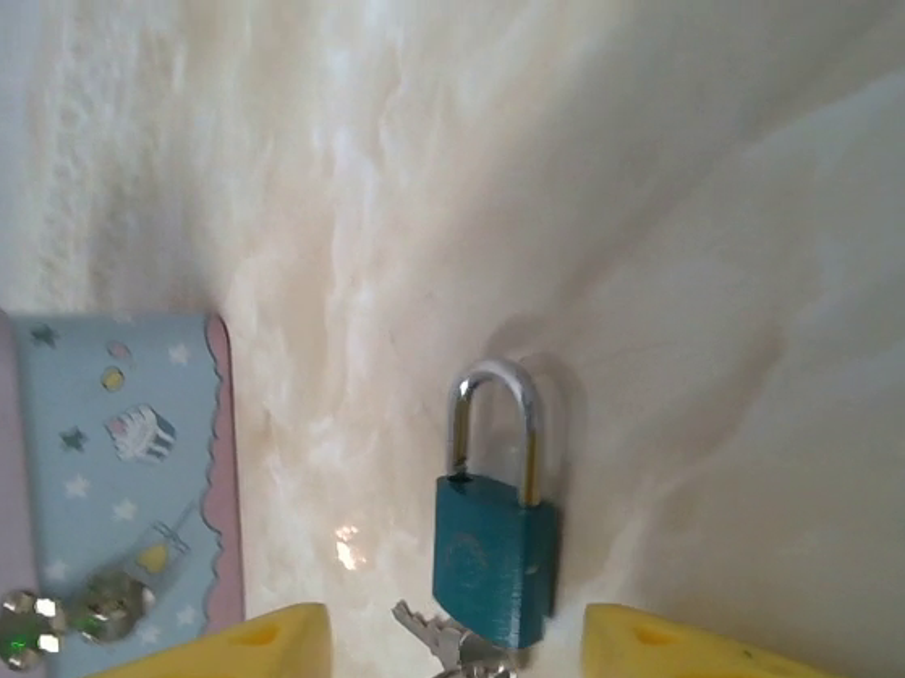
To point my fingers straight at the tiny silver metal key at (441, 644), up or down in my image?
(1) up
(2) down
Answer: (2) down
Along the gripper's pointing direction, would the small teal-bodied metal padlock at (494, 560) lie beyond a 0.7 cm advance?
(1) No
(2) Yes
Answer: (2) Yes
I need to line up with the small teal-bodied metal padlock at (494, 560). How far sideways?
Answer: 0.6 cm to the right
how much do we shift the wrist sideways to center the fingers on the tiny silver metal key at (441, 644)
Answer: 0.3 cm to the left
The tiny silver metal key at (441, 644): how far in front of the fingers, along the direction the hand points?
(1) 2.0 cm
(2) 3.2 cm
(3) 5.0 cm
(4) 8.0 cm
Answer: (2) 3.2 cm
